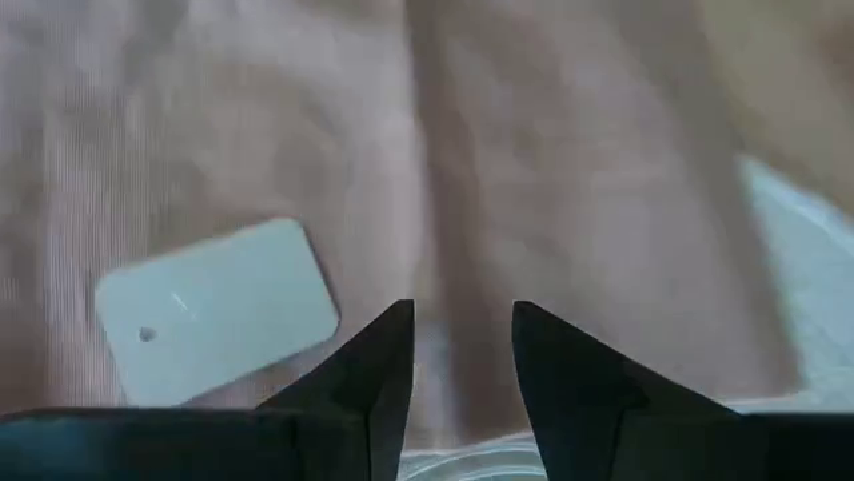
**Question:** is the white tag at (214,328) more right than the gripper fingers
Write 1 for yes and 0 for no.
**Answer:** 0

